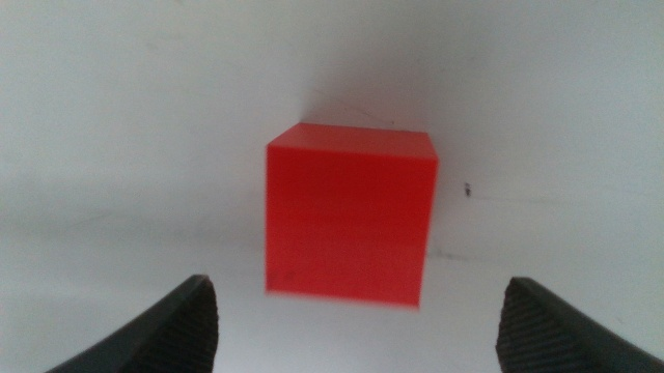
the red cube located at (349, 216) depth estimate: 5.4 in
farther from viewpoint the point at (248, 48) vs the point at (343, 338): The point at (343, 338)
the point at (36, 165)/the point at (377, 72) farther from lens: The point at (36, 165)
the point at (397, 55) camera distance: 6.6 in
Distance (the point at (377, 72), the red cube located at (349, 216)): 2.4 in
